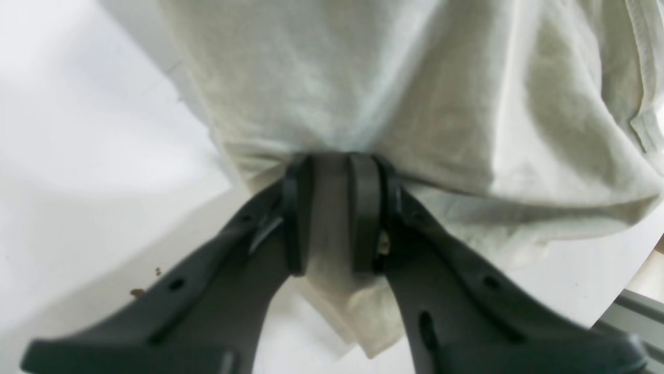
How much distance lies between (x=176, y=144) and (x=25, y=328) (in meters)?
0.088

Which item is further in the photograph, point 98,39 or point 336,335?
point 336,335

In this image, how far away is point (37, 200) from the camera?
0.319 feet

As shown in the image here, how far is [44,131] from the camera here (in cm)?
9.5

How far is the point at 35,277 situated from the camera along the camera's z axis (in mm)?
100

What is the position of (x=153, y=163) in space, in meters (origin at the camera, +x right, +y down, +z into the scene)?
(-0.069, -0.010, 0.105)

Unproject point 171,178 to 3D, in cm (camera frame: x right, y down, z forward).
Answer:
(-6.3, -0.4, 10.7)

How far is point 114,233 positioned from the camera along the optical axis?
0.105 metres

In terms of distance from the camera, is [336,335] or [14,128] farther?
[336,335]

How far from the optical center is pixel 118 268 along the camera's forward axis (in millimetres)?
107

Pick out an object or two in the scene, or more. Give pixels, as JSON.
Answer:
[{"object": "T-shirt", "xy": [362, 77]}]

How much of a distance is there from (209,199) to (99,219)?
0.126ft

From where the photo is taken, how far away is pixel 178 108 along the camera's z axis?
105mm

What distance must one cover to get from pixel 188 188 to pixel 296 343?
0.085m

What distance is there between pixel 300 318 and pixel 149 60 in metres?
0.121

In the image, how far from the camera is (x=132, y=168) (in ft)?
0.337

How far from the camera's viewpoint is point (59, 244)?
101mm
